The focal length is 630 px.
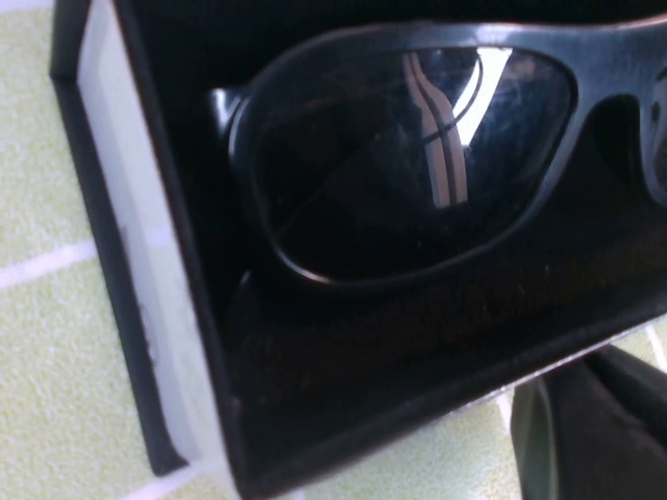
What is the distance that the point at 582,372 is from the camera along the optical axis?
0.10 m

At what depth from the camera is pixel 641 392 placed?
9.0cm

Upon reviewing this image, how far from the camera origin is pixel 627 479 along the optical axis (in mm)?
67

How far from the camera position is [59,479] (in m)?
0.10

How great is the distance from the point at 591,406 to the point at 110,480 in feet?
0.25

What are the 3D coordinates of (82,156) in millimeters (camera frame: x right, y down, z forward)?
(-43, -18, 110)

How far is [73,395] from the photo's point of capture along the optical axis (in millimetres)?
106

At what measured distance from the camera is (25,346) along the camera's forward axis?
10.3cm

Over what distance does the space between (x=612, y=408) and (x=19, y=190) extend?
0.320 ft

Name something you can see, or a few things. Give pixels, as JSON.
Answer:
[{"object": "pale side wall", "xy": [137, 271]}]

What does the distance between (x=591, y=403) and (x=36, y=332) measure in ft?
0.28

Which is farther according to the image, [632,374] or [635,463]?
[632,374]

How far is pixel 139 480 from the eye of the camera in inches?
4.27

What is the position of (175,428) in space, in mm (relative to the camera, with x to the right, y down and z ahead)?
(-26, 28, 105)

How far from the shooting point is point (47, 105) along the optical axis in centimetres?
10.9

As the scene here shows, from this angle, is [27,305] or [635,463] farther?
[27,305]

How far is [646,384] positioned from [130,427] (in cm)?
8.3
